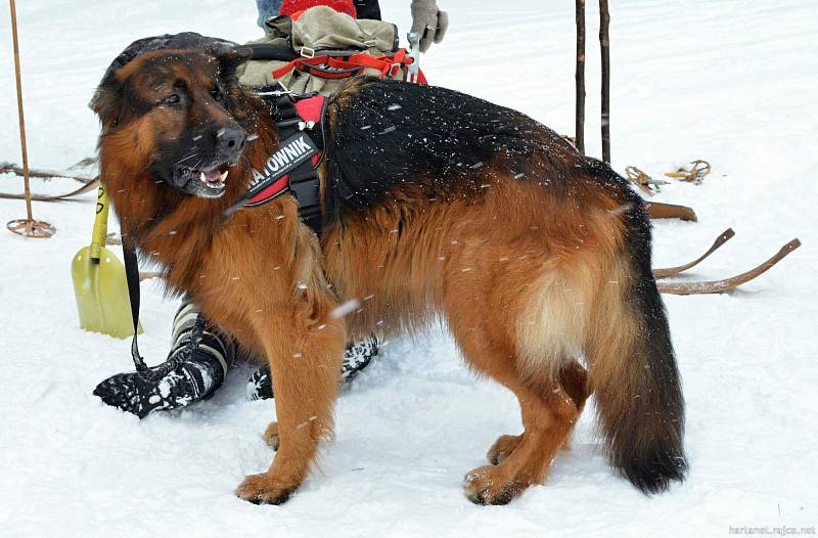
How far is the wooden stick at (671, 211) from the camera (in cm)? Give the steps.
Edges: (646, 210), (695, 213)
True size ≈ 35.9 cm
Size in the image = √((695 - 646)² + (213 - 210)²) = 49 px
Focal length ≈ 760 px
Depth = focal length × true size / size in the image = 760 × 35.9 / 49 = 556.8 cm
